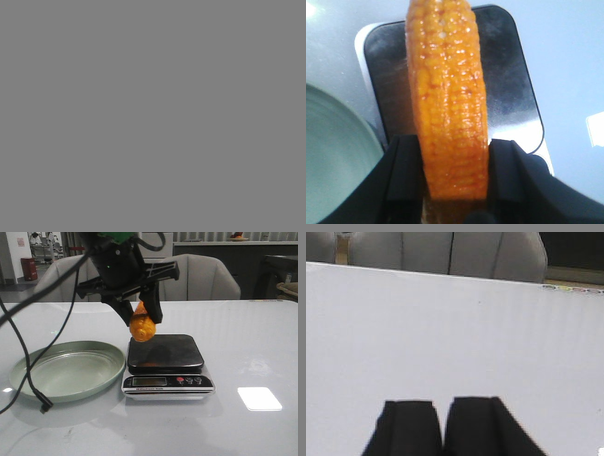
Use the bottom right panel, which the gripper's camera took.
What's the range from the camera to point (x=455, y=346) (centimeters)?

~60.1 cm

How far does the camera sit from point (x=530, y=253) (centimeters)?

~103.1 cm

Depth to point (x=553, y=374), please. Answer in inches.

~22.0 in

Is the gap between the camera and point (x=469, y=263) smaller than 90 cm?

Nope

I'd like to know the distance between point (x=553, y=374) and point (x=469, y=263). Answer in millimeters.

~642 mm

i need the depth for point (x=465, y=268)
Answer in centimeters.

~115.5 cm

